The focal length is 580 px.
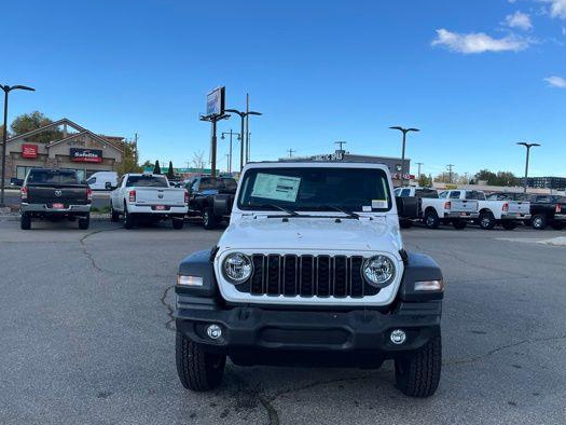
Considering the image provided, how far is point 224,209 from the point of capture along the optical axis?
562 cm

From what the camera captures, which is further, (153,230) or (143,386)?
(153,230)

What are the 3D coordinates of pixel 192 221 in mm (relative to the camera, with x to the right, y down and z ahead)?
(-3679, 374, 23450)

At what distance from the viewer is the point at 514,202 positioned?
24.9 m

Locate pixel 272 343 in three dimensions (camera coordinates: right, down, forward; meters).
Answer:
(-0.07, 0.85, 3.72)

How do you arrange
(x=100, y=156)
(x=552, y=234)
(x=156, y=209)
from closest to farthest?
(x=156, y=209)
(x=552, y=234)
(x=100, y=156)

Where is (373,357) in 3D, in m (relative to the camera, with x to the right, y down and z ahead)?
(0.59, 0.94, 3.72)

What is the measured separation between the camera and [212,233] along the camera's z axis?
60.4 ft

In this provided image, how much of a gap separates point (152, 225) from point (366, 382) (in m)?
17.0

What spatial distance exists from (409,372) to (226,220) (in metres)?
14.3

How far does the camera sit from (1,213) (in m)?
23.6

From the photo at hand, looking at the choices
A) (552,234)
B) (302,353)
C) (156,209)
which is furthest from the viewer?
(552,234)

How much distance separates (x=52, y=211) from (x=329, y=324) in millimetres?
15260

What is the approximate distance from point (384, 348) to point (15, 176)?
62856mm

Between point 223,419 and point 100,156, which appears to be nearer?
point 223,419

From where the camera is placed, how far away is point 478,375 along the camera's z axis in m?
4.89

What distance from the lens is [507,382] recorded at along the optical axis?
4.76 m

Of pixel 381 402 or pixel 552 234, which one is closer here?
pixel 381 402

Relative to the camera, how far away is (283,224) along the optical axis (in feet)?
15.0

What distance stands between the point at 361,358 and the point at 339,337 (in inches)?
8.3

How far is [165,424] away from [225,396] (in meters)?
0.62

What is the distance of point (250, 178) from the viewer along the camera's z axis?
559 cm

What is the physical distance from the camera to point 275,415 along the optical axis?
4013 millimetres
